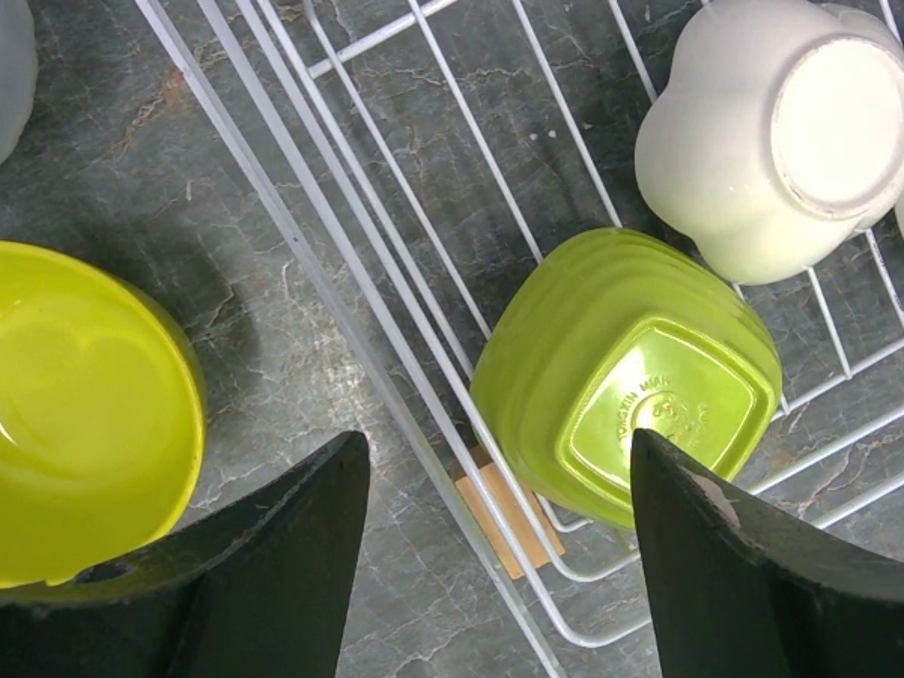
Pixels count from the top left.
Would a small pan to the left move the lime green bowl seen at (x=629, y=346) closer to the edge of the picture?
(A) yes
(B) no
(A)
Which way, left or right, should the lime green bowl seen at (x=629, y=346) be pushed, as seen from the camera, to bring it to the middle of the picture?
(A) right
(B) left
(B)
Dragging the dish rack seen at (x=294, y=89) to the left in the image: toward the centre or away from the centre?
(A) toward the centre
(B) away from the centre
(B)
